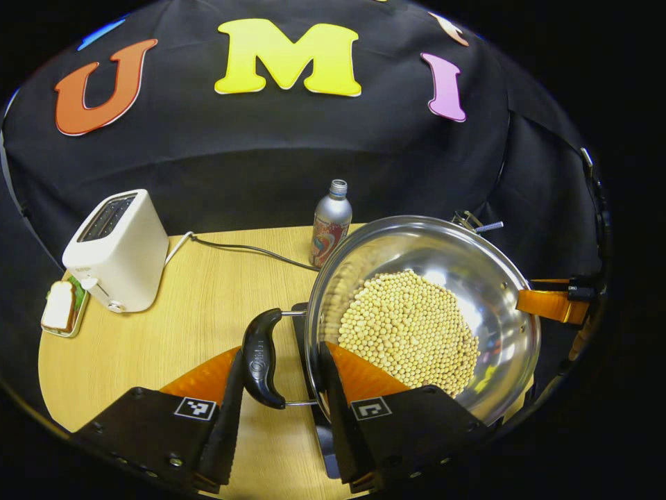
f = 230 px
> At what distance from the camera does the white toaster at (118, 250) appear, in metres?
Its depth is about 0.195 m.
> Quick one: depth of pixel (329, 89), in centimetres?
Close to 38.5 cm.
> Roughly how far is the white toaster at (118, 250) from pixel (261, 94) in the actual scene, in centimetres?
I get 45.0 cm.
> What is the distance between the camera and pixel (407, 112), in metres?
The camera is 0.477 m from pixel (407, 112).
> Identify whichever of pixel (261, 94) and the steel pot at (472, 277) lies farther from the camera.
Pixel (261, 94), it's more distant.
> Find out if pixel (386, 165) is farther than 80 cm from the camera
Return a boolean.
false
